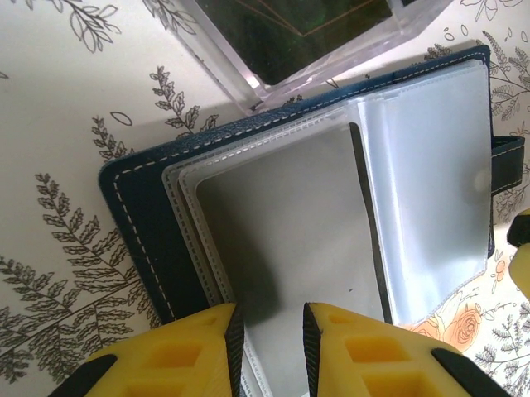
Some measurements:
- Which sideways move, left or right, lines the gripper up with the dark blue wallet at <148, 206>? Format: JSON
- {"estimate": "left"}
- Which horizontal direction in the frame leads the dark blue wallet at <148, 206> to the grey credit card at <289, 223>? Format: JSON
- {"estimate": "right"}
